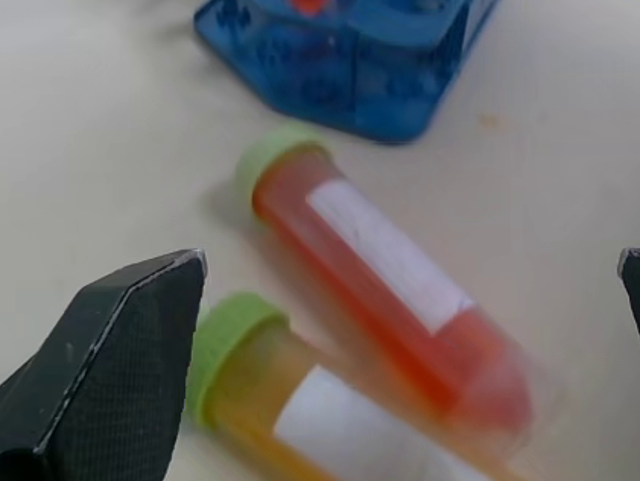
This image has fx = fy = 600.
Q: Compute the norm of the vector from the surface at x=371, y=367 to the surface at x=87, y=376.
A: In the real scene, the surface at x=371, y=367 and the surface at x=87, y=376 are separated by 11.5 centimeters, point to point.
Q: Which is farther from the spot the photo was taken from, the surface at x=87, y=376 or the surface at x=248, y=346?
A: Comparing the surface at x=248, y=346 and the surface at x=87, y=376, the more distant object is the surface at x=248, y=346.
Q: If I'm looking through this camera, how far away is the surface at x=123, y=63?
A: The camera sees the surface at x=123, y=63 at a depth of 26.6 centimeters.
